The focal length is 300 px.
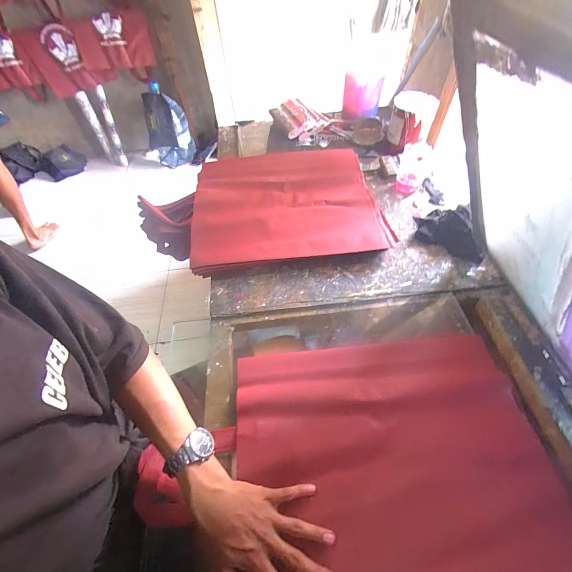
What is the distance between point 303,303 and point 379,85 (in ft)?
2.27

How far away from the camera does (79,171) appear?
185.7 cm

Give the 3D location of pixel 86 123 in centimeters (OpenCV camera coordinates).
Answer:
(-114.1, -92.8, 169.6)

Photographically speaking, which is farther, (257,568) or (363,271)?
(363,271)

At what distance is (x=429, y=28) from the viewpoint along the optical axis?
84.9 cm

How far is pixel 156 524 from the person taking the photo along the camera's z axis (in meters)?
0.38

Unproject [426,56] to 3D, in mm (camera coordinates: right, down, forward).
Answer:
(418, -683, 882)

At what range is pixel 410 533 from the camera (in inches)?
15.34

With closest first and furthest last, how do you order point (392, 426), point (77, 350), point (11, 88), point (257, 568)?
point (77, 350) < point (257, 568) < point (392, 426) < point (11, 88)

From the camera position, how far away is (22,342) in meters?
0.25

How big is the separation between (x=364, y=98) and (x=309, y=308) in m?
0.70

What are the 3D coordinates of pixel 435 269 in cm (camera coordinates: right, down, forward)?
(32.1, -3.5, 63.4)

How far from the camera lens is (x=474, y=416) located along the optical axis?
1.499 feet

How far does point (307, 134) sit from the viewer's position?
92.0cm

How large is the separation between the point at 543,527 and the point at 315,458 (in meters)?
0.30

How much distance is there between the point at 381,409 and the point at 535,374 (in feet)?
0.91

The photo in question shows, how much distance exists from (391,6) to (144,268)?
78.50 inches

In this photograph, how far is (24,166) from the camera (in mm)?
1754

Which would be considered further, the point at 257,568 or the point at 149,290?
the point at 149,290

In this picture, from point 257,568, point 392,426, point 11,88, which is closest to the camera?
point 257,568

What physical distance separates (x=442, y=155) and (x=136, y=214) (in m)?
1.81

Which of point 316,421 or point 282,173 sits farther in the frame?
point 282,173

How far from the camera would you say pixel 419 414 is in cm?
46.1
